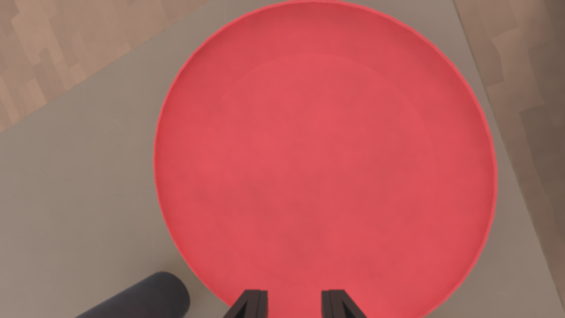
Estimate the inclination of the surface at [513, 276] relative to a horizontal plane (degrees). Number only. 0
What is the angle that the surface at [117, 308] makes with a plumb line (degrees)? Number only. 7
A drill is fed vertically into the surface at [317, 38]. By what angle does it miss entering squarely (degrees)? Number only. 25
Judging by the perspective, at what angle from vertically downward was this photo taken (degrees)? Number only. 21
